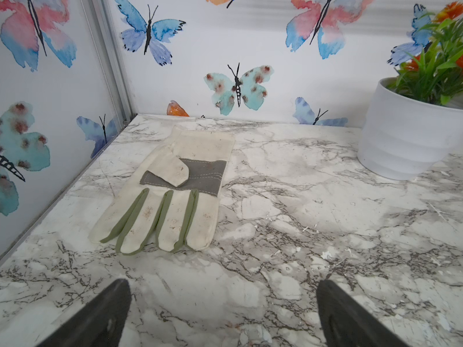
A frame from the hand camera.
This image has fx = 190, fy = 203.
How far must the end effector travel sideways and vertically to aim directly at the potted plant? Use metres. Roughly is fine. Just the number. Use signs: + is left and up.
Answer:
-0.24, 0.05
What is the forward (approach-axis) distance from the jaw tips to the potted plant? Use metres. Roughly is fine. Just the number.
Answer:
0.17
